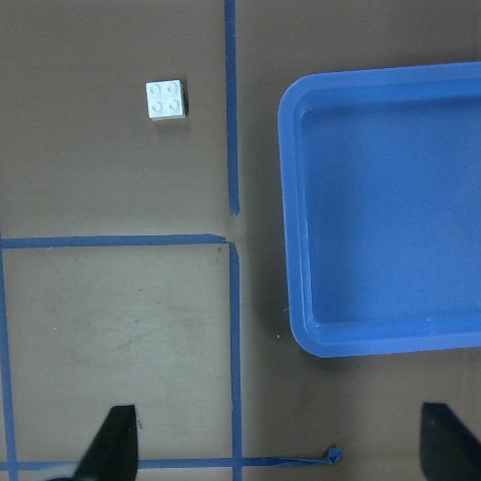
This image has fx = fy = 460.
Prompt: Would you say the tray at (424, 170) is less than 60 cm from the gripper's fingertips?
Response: yep

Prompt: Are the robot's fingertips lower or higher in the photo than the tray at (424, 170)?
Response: lower

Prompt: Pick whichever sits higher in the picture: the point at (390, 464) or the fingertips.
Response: the fingertips

